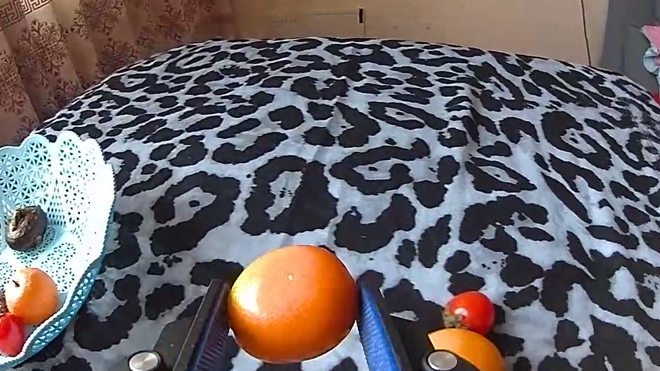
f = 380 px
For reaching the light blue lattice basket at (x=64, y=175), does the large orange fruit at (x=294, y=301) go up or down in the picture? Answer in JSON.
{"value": "up"}

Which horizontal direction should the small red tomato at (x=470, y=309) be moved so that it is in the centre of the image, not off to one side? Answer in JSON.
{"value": "left"}

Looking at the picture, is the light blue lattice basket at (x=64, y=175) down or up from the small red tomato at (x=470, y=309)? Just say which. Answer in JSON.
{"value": "up"}

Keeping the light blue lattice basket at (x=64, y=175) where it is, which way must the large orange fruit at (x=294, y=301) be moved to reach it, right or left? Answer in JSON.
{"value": "left"}

